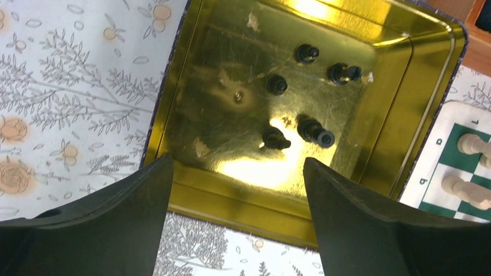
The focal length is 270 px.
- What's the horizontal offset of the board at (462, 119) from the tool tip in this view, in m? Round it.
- 0.19 m right.
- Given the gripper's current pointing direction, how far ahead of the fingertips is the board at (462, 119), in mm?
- Close to 72 mm.
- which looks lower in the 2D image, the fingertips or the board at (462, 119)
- In the 2D image, the fingertips appear lower than the board at (462, 119).
